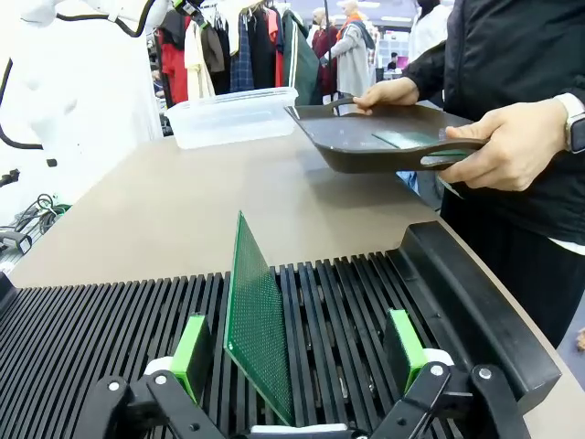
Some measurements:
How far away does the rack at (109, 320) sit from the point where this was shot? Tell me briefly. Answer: It's about 23.0 cm away.
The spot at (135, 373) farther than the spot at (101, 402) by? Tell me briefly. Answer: Close to 10.4 cm.
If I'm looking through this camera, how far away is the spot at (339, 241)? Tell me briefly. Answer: Estimated at 34.5 cm.
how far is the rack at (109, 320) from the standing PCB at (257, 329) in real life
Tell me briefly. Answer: ~14.7 cm
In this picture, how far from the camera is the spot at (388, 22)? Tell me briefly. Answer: Roughly 691.4 cm.
